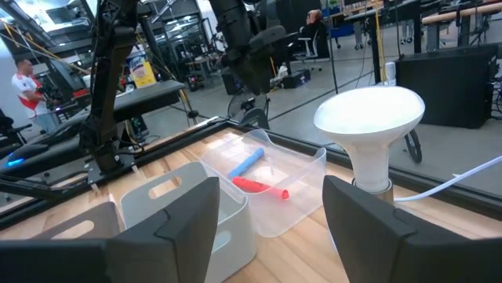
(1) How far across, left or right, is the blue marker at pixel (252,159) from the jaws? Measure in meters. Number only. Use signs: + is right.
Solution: -0.008
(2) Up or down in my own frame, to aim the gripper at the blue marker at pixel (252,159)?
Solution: down
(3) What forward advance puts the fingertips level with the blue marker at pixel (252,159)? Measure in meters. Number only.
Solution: 0.407
